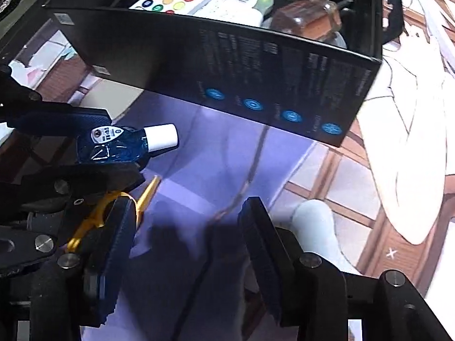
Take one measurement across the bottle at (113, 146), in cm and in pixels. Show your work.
Physical size ≈ 5.7 cm
Endpoints: (76, 148), (176, 145)
Apparent size = √((176 - 76)² + (148 - 145)²) = 100 px
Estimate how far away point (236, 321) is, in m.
0.123
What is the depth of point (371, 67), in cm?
8.8
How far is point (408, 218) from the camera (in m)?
0.122
